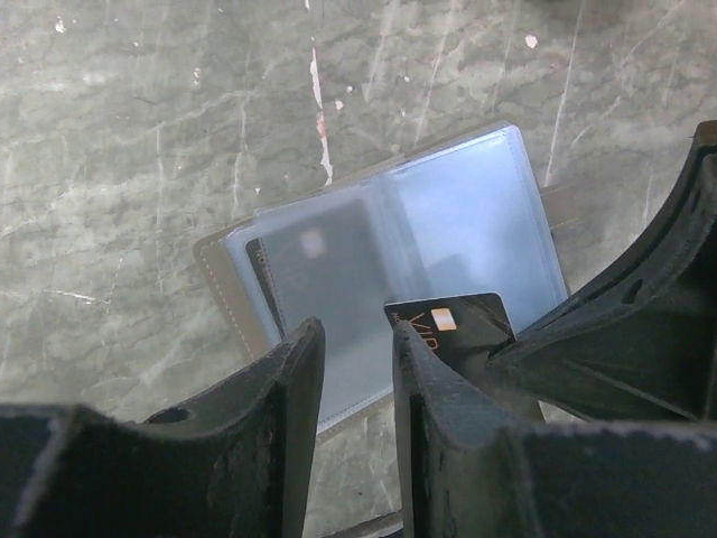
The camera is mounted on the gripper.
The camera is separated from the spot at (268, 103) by 20 cm.
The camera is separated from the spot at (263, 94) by 20 cm.
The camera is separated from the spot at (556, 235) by 26 cm.
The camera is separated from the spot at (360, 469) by 23 cm.
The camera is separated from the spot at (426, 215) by 22 cm.
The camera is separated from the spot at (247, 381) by 10 cm.
